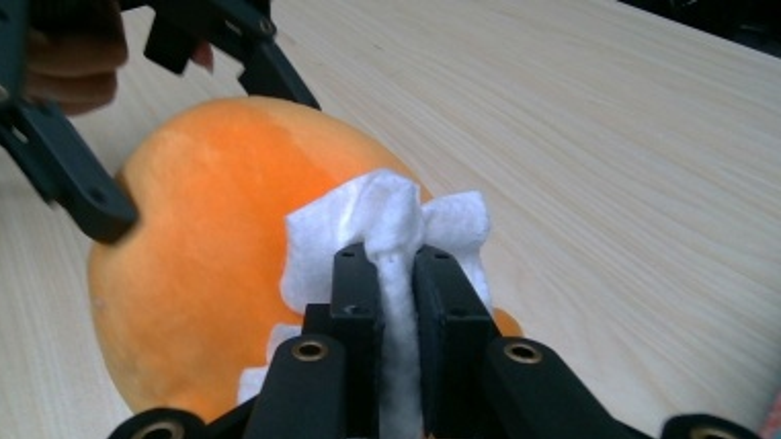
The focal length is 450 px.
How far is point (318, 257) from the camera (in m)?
0.100
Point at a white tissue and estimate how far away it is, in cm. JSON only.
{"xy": [370, 210], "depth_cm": 10.2}
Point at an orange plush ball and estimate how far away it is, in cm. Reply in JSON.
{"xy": [251, 154], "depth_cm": 11.6}
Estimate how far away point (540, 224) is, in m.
0.259
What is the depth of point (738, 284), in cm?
22.9
